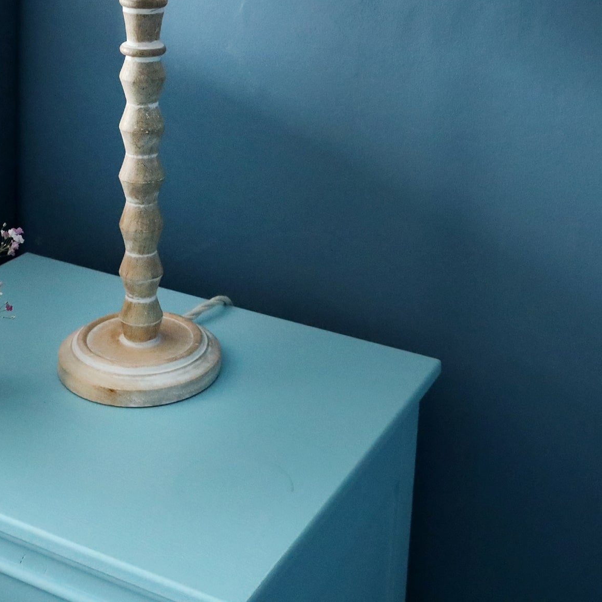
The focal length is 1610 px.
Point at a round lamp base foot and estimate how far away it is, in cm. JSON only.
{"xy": [137, 363], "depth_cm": 128.9}
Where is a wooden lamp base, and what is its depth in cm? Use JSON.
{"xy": [140, 325], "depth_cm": 131.1}
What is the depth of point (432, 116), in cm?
139.1
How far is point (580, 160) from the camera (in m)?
1.33
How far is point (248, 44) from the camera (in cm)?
146.9
